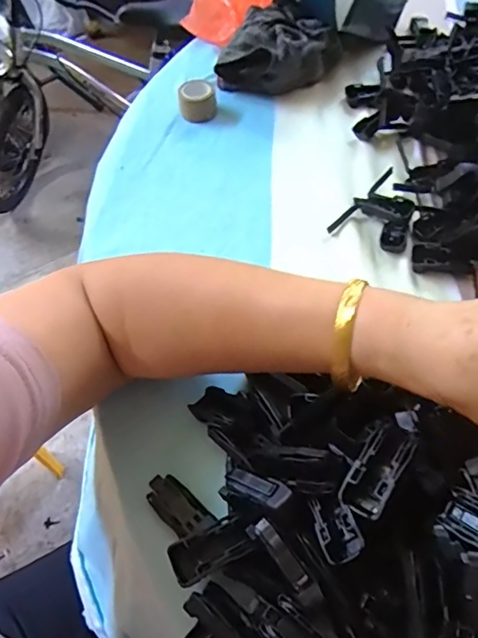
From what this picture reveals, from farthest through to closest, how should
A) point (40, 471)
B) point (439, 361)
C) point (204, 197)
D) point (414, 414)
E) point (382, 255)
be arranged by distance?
point (40, 471) > point (204, 197) > point (382, 255) > point (414, 414) > point (439, 361)

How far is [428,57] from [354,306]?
40.8 cm

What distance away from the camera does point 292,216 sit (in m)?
0.423

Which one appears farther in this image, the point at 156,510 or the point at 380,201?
the point at 380,201

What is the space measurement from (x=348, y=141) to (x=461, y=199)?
13.9 cm

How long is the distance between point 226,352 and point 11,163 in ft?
5.365

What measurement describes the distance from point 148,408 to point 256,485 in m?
0.095

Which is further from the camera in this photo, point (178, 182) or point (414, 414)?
point (178, 182)

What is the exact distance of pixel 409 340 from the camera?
20.5cm

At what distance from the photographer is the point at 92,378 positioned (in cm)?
28.1

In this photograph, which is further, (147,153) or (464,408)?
(147,153)

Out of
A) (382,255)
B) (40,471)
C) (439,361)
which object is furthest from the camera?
(40,471)

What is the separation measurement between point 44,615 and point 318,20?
658 millimetres

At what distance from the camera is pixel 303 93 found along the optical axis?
0.531 m

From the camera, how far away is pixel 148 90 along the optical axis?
0.550 m

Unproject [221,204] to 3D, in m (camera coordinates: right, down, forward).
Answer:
(-0.016, -0.101, 0.439)

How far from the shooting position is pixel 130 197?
0.438 m

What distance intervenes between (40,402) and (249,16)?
0.481m

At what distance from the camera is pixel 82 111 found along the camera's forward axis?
7.011 feet

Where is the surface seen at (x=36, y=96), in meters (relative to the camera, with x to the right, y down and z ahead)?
(-0.606, -0.665, 1.487)

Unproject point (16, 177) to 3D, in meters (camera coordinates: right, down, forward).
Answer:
(-0.763, -0.486, 1.712)

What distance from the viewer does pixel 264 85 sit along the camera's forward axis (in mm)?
510

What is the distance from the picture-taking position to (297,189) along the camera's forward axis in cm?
44.6
